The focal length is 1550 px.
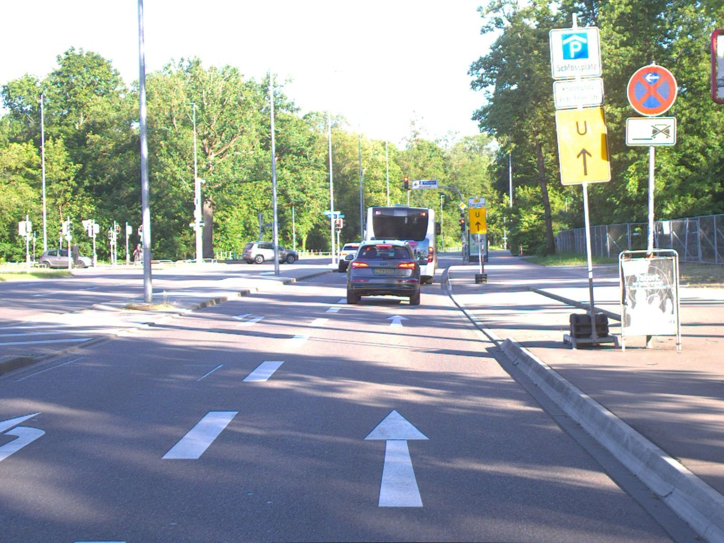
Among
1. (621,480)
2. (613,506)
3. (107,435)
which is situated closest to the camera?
(613,506)

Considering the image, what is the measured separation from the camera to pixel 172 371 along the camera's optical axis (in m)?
17.3

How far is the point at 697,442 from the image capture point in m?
9.96

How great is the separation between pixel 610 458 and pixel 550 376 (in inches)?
225

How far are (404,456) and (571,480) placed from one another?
149 cm

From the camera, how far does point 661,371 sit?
1501 centimetres

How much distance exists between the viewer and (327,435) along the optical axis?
11566 millimetres

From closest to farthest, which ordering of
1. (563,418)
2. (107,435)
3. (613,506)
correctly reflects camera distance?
(613,506), (107,435), (563,418)

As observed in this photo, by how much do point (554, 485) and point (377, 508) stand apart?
138 cm

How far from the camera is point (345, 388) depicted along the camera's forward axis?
50.8 ft

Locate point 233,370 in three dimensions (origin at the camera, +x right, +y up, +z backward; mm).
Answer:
(-1440, -1105, -17440)

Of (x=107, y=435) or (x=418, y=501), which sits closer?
(x=418, y=501)

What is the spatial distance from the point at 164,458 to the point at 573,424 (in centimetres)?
364

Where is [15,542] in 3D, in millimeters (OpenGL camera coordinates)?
(-1696, -1317, -7612)

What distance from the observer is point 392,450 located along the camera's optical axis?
35.6 ft

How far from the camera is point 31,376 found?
16.8 m

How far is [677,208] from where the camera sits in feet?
259

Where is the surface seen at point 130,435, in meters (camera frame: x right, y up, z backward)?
(-1.75, -1.23, -11.73)

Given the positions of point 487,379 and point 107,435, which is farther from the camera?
point 487,379

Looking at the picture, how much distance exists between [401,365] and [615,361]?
2.85 metres

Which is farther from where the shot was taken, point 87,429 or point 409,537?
point 87,429

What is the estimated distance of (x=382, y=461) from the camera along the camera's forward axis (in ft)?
33.9

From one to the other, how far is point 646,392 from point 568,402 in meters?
1.21
